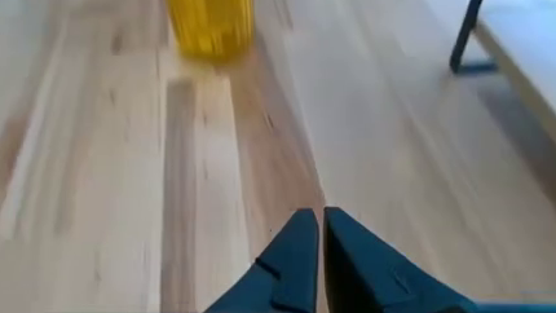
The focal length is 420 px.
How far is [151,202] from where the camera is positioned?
0.761 ft

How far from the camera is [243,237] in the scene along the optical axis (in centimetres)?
21.8

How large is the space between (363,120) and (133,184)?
147mm

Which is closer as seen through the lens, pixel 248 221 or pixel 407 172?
pixel 248 221

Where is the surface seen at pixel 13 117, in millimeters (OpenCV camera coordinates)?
(-174, -26, 274)

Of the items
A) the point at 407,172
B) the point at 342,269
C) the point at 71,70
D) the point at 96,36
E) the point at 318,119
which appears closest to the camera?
the point at 342,269

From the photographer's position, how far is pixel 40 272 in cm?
20.5

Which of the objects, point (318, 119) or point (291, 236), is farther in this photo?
point (318, 119)

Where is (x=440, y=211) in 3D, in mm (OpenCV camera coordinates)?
(88, 30, 228)

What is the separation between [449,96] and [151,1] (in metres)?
0.258

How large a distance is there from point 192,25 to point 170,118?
7.0 cm

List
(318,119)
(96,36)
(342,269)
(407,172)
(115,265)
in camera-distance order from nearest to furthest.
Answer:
(342,269), (115,265), (407,172), (318,119), (96,36)

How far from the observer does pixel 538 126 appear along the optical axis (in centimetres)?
26.8

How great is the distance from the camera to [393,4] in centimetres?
36.0

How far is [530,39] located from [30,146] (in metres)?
0.313

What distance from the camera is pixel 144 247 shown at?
0.214m

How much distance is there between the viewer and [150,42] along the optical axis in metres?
0.327

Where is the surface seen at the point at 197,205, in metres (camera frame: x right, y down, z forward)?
(-0.044, 0.027, 0.231)

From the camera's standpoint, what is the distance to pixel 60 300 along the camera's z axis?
196 millimetres

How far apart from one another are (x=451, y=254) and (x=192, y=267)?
13.0cm

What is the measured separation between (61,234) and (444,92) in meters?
0.253

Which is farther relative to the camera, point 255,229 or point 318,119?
point 318,119

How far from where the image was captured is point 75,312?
0.193 metres
